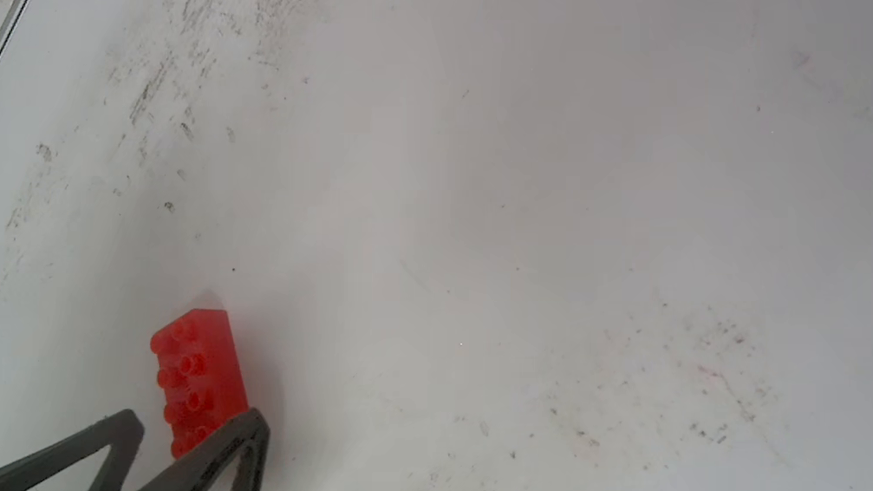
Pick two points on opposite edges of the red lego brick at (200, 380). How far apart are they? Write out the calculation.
True size ≈ 3.6 cm
Opposite edges: (162, 389), (240, 372)
Size in pixels = sqrt((240 - 162)^2 + (389 - 372)^2) = 80 px
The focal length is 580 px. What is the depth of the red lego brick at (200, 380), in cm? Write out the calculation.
Distance = focal length * true size / size in pixels = 580 * 3.6 / 80 = 26.1 cm
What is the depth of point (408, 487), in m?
0.237
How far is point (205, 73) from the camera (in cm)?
31.6
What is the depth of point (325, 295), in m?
0.264
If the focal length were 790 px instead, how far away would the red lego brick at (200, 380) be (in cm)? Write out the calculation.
Distance = focal length * true size / size in pixels = 790 * 3.6 / 80 = 35.5 cm
